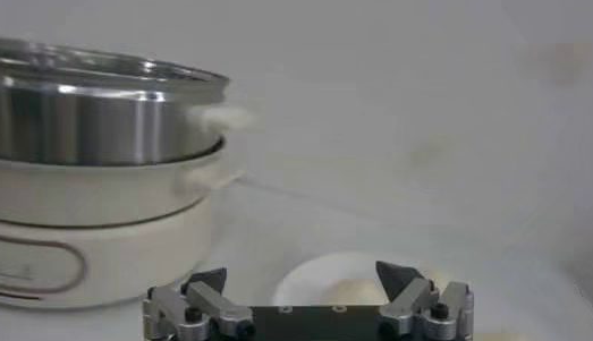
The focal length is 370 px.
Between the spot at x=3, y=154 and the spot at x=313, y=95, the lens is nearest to the spot at x=3, y=154.
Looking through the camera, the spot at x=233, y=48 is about seventy centimetres away.
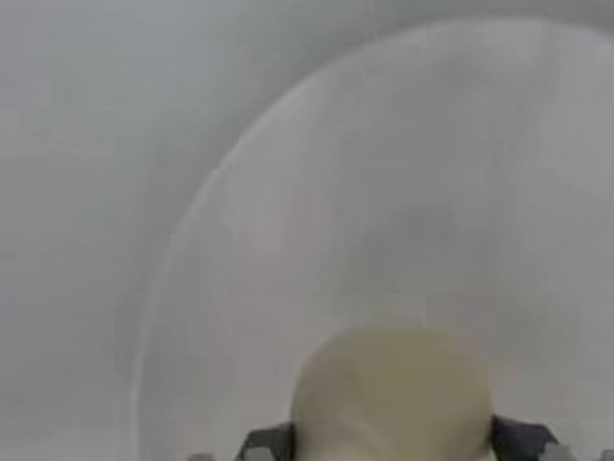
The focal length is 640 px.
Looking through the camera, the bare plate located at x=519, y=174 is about twenty-eight centimetres away.
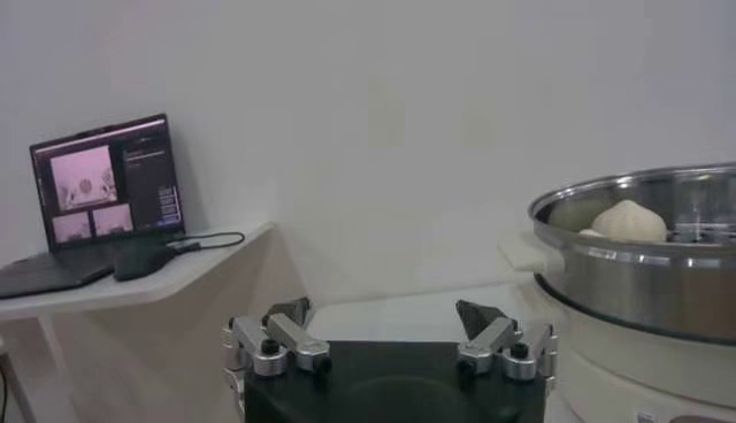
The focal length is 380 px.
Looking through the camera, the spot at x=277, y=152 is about seventy-eight centimetres away.
